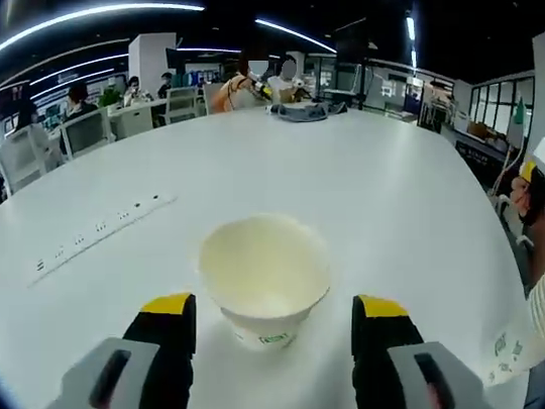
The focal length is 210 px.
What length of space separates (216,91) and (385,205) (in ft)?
5.007

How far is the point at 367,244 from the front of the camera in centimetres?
23.2

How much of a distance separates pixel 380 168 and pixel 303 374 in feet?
1.473

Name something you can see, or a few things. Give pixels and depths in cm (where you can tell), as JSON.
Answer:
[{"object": "single paper cup", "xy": [264, 276]}, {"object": "power strip", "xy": [100, 234], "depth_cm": 22.5}, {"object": "table", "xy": [383, 201], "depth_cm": 31.8}]

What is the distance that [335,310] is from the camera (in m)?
0.162

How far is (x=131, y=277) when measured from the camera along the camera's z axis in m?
0.178

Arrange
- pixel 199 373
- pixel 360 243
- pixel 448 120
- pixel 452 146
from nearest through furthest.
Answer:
pixel 199 373
pixel 360 243
pixel 452 146
pixel 448 120

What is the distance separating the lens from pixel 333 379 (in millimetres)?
110

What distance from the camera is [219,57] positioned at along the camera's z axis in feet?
16.404

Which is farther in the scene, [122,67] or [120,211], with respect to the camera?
[122,67]

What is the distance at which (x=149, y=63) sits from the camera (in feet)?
12.201

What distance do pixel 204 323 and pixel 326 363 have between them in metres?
0.101

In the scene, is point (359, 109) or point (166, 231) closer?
point (166, 231)

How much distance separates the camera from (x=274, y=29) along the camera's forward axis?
4082 mm

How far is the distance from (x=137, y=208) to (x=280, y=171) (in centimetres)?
26.3

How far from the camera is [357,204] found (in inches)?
12.10

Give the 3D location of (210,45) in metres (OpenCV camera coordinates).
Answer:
(-1.800, -4.463, 4.612)

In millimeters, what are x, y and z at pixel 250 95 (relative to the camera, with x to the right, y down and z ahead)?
(-136, -662, 1174)
